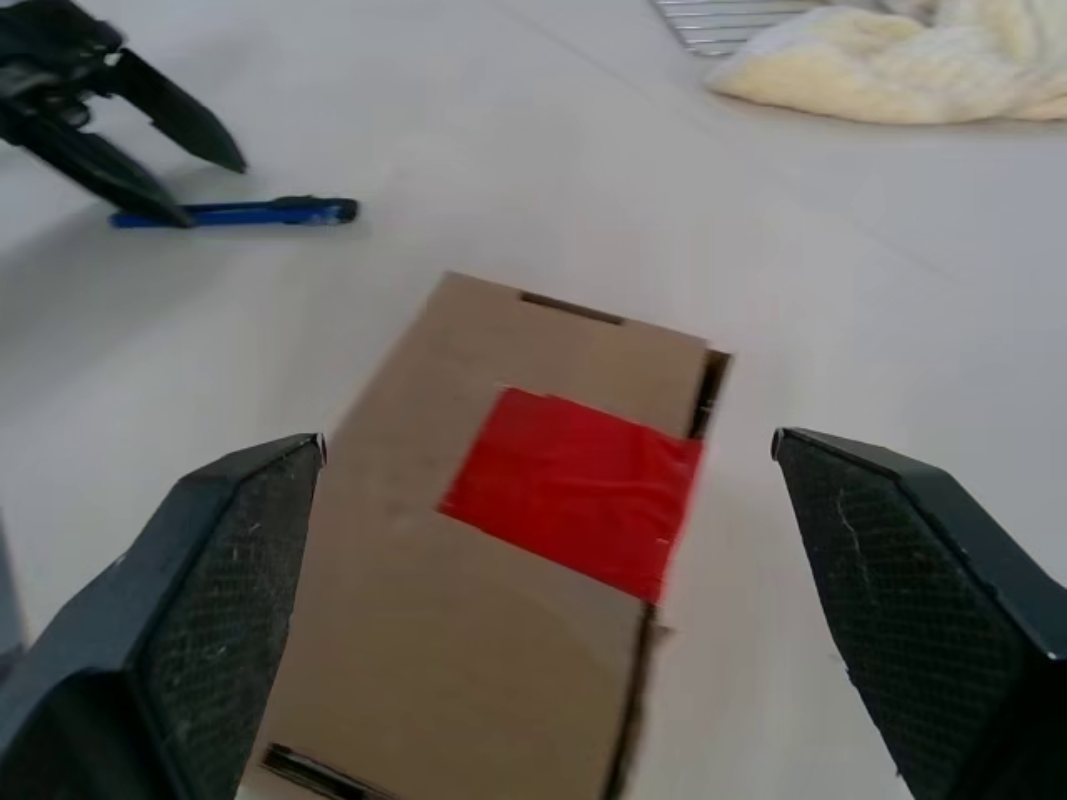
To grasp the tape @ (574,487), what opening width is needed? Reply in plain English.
To fit around the tape @ (574,487), the fingers should spread 5.5 cm.

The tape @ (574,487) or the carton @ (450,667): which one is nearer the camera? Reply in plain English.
Of the tape @ (574,487) and the carton @ (450,667), the camera is closer to the carton.

